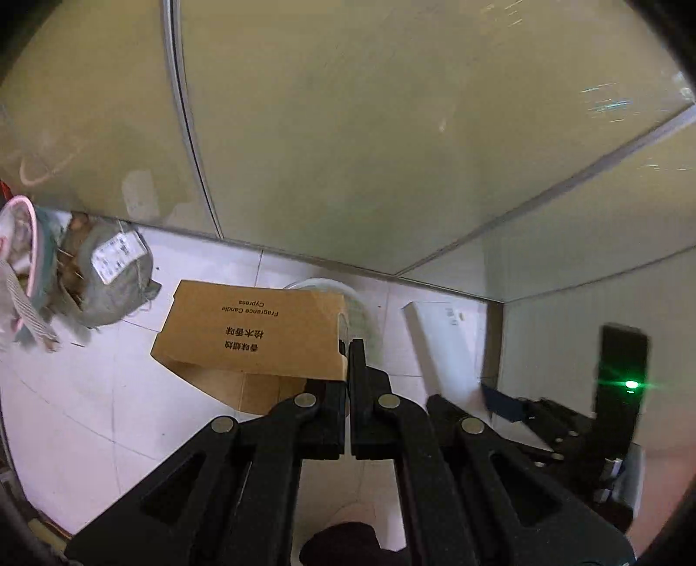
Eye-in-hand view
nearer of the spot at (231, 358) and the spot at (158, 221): spot at (231, 358)
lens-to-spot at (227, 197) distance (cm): 29.9
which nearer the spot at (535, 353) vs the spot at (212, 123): spot at (212, 123)
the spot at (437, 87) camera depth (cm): 12.8
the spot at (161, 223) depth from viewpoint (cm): 39.8
